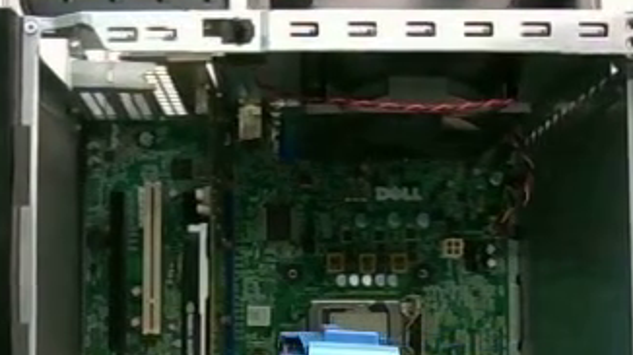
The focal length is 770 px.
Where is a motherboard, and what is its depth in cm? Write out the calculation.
Position in the image: (239, 231)
Edge pixels: (84, 329), (507, 329)
Span in pixels = 507 - 84 = 423 px
Actual span ≈ 24.2 cm
Distance from the camera = focal length · actual span / span in pixels = 770 · 24.2 / 423 = 44.1 cm
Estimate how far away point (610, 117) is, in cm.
32.1
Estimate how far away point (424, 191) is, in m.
0.443
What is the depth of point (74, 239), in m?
0.430
